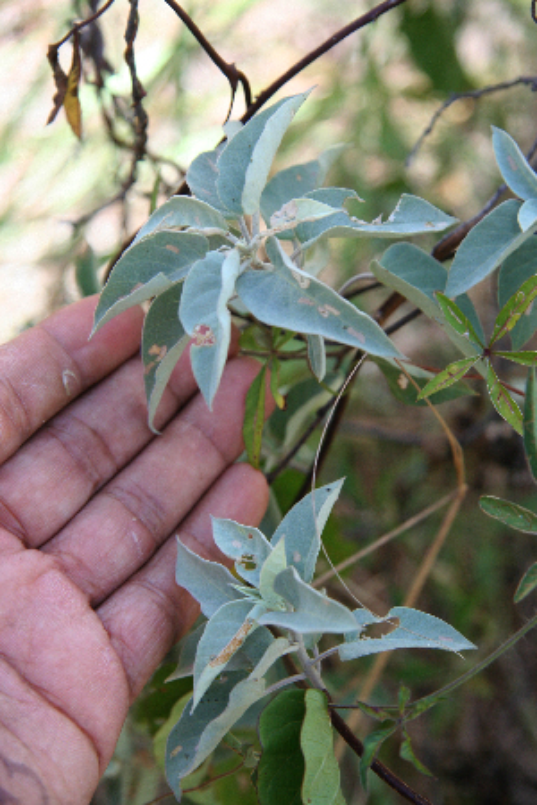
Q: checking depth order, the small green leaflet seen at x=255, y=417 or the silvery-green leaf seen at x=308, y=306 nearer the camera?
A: silvery-green leaf
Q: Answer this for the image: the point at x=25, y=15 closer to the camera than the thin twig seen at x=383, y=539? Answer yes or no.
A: no
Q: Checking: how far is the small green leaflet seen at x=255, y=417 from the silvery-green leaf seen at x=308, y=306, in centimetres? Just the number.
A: 7.9
